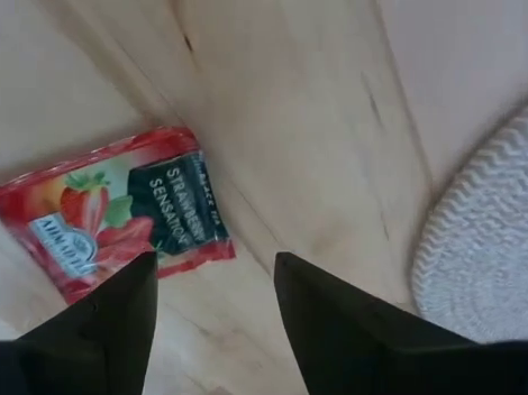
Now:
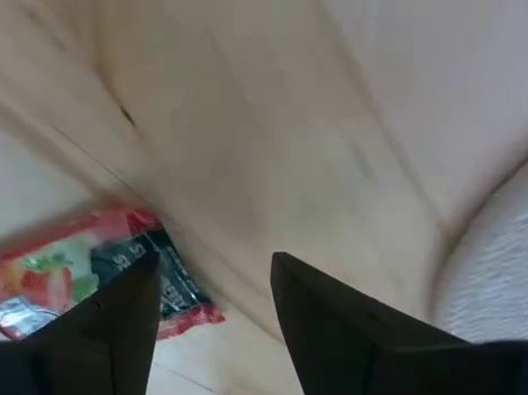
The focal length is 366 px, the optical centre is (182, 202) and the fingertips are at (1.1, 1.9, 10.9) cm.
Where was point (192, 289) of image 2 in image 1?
[214, 220]
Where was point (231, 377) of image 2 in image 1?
[230, 320]
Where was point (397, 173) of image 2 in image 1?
[401, 123]
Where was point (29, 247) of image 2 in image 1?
[74, 161]
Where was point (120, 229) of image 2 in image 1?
[160, 151]
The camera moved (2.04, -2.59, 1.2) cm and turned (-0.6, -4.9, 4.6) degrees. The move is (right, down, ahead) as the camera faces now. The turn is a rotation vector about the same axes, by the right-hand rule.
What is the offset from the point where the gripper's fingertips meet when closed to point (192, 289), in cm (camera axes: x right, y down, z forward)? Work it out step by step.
In image 1: (214, 220)
Lens distortion: small
Without the rotation = (214, 220) rotated by (0.6, 4.9, -4.6) degrees = (247, 212)
Parallax in y = 212 − 289 = -77 px
Pixels from centre = 212 − 202 = 10 px
Depth = (focal length × move down − pixels from centre × move ahead) / parallax = (366 × (-2.59) − 10 × 1.2) / (-77) = (-947.94 − 12) / (-77) = -959.94 / (-77) = 12.5 cm
Right of the camera = (x − centre x) × depth / focal length = (192 − 182) × 12.5 / 366 = 0.3 cm
Down from the camera = (y − centre y) × depth / focal length = (289 − 202) × 12.5 / 366 = 3.0 cm
Offset = (right, down, depth) − fingertips = (0.3, 3.0, 12.5) − (1.1, 1.9, 10.9) = (-0.8, 1.1, 1.6) cm
If I closed now, would that point be between the fingertips? maybe
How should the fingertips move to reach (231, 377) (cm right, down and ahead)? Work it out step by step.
In image 1: (230, 320)
Lens distortion: small
Without the rotation = (230, 320) rotated by (0.6, 4.9, -4.6) degrees = (271, 312)
Parallax in y = 312 − 377 = -65 px
Pixels from centre = 312 − 202 = 110 px
Depth = (focal length × move down − pixels from centre × move ahead) / parallax = (366 × (-2.59) − 110 × 1.2) / (-65) = (-947.94 − 132) / (-65) = -1079.94 / (-65) = 16.6 cm
Right of the camera = (x − centre x) × depth / focal length = (231 − 182) × 16.6 / 366 = 2.2 cm
Down from the camera = (y − centre y) × depth / focal length = (377 − 202) × 16.6 / 366 = 7.9 cm
Offset = (right, down, depth) − fingertips = (2.2, 7.9, 16.6) − (1.1, 1.9, 10.9) = (1.1, 6.0, 5.7) cm
If I closed now, would that point be between the fingertips? no
